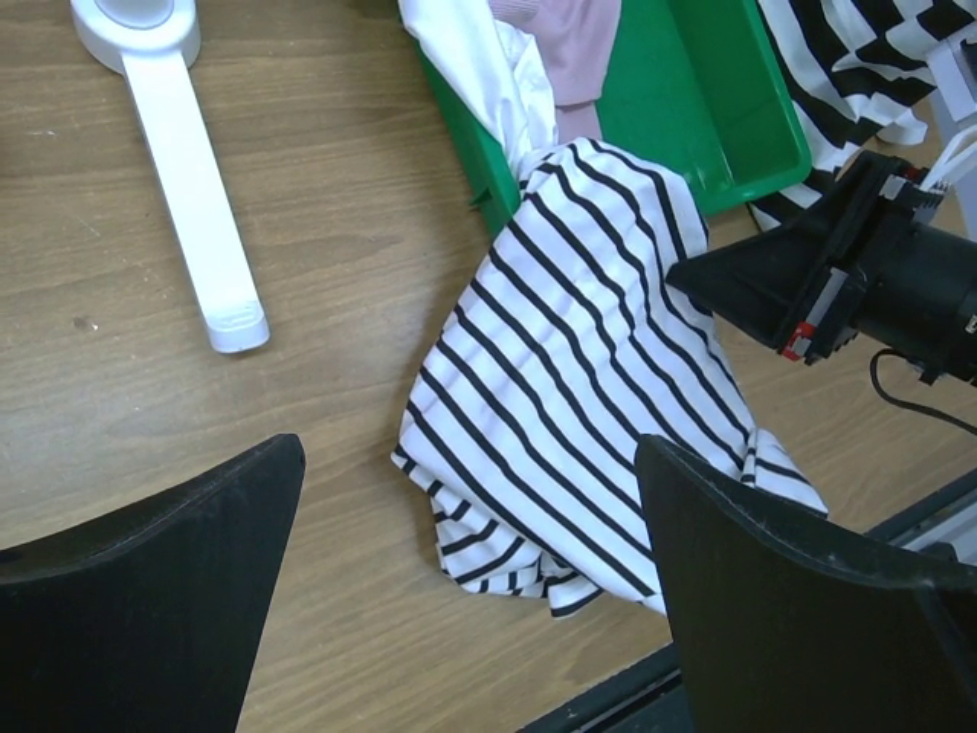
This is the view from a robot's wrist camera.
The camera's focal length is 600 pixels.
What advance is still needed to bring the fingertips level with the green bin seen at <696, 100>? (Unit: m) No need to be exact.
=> Something like 0.38 m.
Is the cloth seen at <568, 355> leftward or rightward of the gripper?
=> Right, judging by the image.
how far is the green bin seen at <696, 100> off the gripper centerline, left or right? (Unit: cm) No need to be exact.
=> For the green bin seen at <696, 100>: 17 cm to the right.
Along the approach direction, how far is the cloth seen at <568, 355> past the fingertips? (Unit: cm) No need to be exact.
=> 14 cm ahead.
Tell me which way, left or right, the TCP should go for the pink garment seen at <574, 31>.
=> Right, I think.
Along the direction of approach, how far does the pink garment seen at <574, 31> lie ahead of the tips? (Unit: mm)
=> 346 mm or so.
